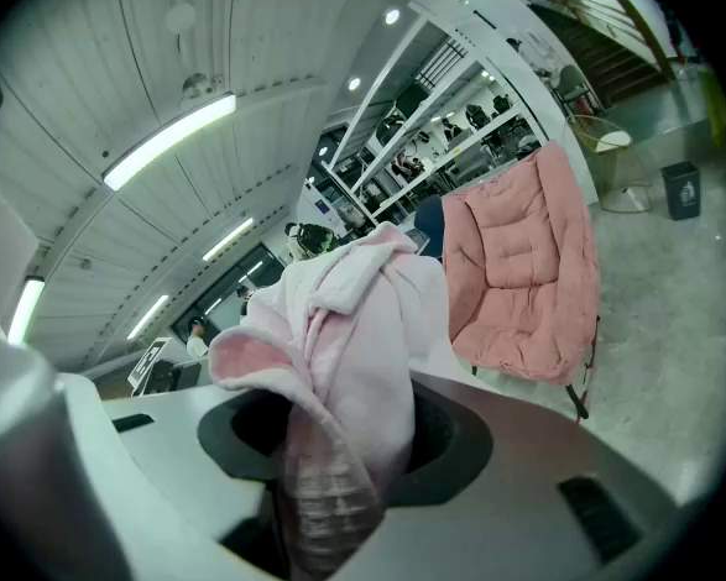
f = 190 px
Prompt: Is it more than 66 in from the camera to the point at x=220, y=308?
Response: Yes

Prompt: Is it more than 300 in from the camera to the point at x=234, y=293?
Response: No

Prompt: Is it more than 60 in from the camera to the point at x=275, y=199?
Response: Yes

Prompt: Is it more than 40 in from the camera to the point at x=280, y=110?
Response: Yes

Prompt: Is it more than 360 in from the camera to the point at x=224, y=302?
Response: No

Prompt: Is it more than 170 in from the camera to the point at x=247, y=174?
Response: No

